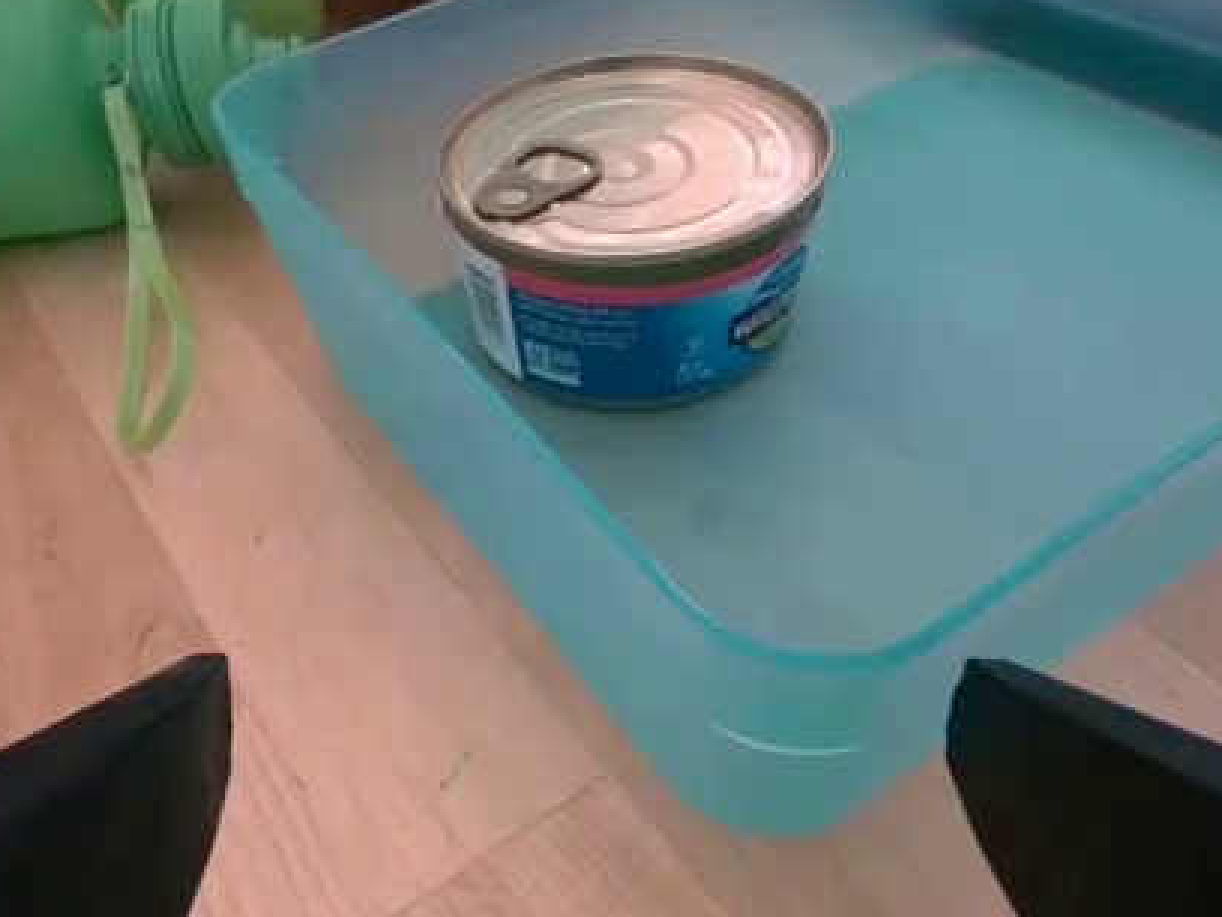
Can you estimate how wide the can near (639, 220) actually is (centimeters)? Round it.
7 cm
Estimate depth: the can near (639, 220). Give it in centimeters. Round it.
20 cm
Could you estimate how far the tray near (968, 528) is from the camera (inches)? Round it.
8 in
